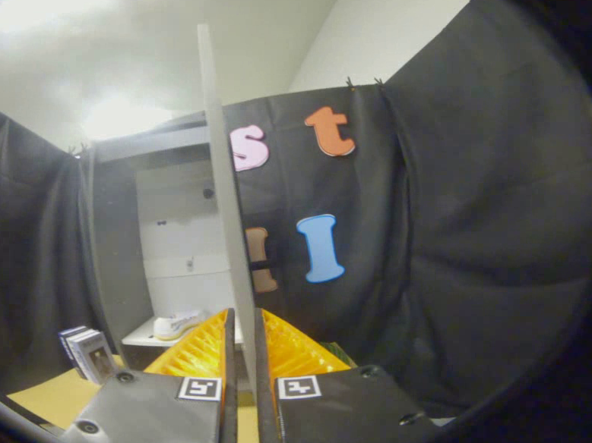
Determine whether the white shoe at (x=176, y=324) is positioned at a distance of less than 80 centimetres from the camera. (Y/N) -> Y
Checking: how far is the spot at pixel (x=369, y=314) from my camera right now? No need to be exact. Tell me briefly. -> Estimated at 97 centimetres.
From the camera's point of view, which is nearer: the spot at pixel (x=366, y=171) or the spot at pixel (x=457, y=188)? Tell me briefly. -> The closer one is the spot at pixel (x=457, y=188).
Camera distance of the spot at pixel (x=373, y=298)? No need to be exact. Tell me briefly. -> It's 97 centimetres away.
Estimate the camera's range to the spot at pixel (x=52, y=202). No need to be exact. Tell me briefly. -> 70 centimetres, roughly.
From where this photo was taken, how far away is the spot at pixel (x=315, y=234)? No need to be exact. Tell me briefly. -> Maybe 101 centimetres.
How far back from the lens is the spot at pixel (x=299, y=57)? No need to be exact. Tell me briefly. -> It's roughly 186 centimetres from the lens.
